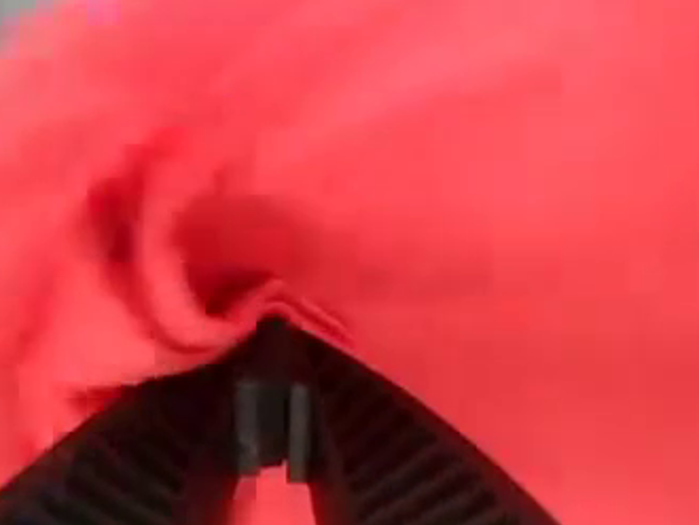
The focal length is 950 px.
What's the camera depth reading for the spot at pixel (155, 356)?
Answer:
12.9 cm.
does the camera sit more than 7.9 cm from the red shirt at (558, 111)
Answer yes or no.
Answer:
Yes.
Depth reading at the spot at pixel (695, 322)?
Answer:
13.4 cm.
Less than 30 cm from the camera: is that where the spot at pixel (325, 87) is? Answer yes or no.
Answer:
Yes.
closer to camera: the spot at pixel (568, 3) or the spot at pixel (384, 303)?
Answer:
The spot at pixel (568, 3).
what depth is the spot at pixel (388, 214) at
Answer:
12.3 cm.
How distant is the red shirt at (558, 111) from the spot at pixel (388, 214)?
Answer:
2.5 cm.
